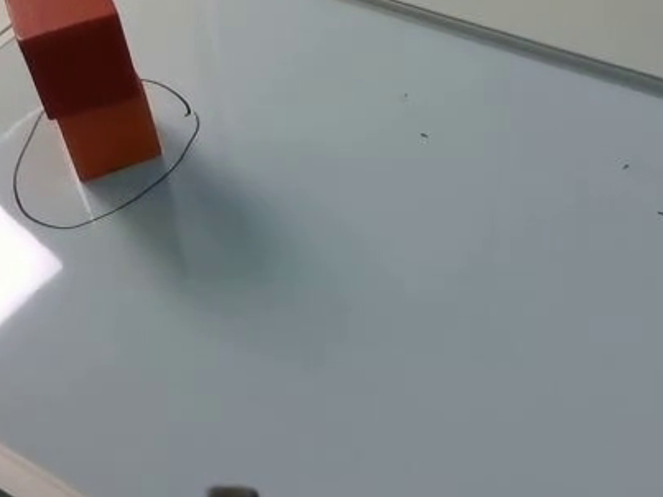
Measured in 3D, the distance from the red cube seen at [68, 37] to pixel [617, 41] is 33.5 centimeters.
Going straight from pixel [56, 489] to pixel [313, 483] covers 11.0 centimeters.
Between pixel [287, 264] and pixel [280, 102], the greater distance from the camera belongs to pixel [280, 102].
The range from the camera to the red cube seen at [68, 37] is 48.5 centimeters.
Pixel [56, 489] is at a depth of 42.2 centimeters.
